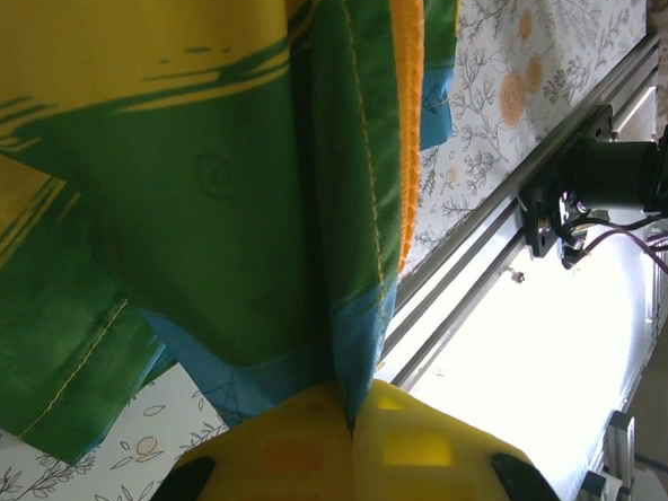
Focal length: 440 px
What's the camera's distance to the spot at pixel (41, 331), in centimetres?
13.9 centimetres.
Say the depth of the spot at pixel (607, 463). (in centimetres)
71.3 centimetres.
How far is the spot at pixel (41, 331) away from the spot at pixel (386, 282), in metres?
0.122 metres.
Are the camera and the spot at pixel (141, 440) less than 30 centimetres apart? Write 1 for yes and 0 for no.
1
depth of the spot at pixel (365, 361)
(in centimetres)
7.5 centimetres.
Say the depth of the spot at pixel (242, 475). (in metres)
0.061 metres.
